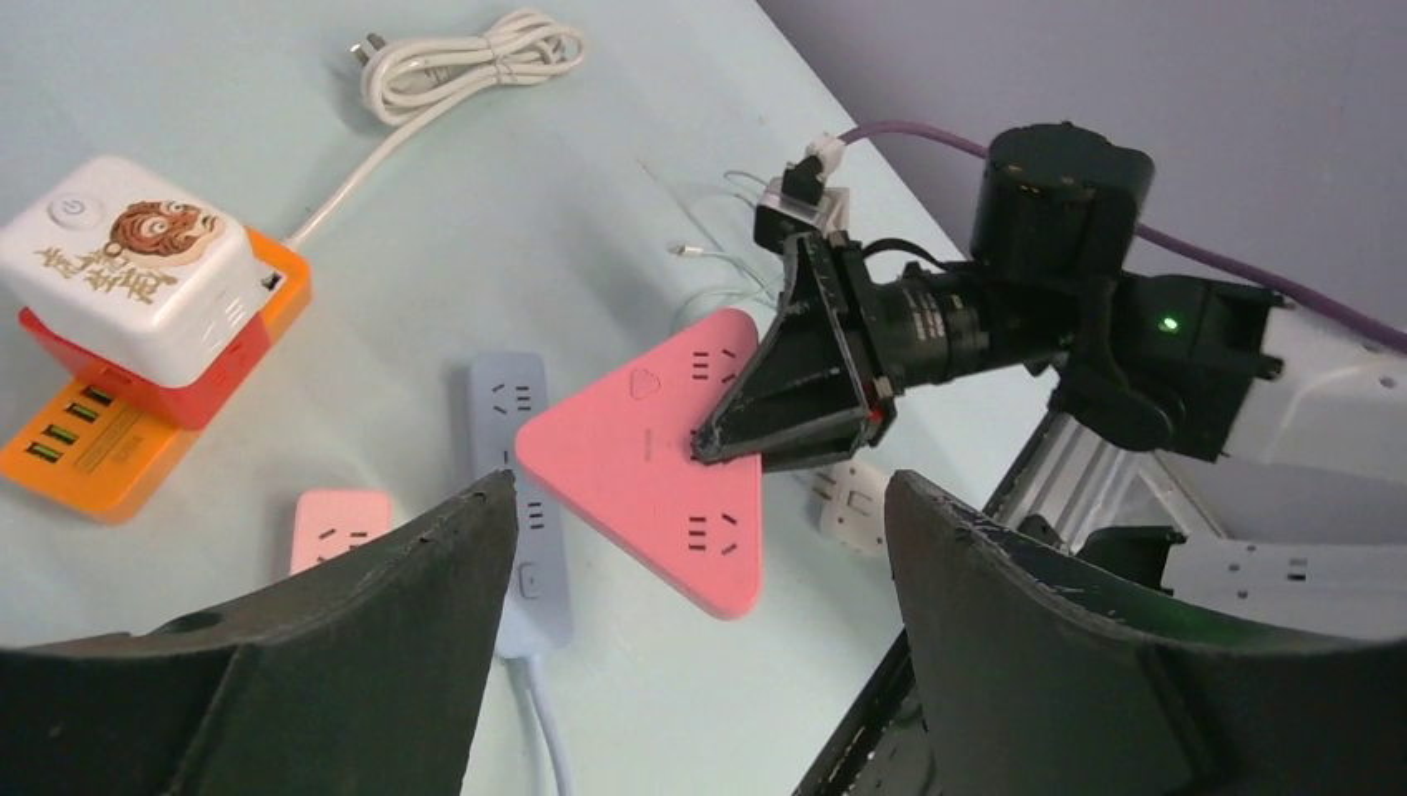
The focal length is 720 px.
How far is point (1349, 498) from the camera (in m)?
0.648
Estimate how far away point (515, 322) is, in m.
0.466
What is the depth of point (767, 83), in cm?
65.6
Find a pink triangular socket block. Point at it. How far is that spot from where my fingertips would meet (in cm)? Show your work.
Where the fingertips would meet: pixel (701, 490), depth ≈ 14.9 cm
Pink triangular socket block: pixel (671, 506), depth ≈ 32.3 cm
Ahead = object depth - fingertip depth = 32.3 - 14.9 = 17.4 cm
Right of the fingertips ≈ -1.5 cm
Down from the fingertips ≈ 3.0 cm
Straight-line distance = √(ahead² + right² + down²) = √(17.4² + (-1.5)² + 3.0²) = 17.7 cm
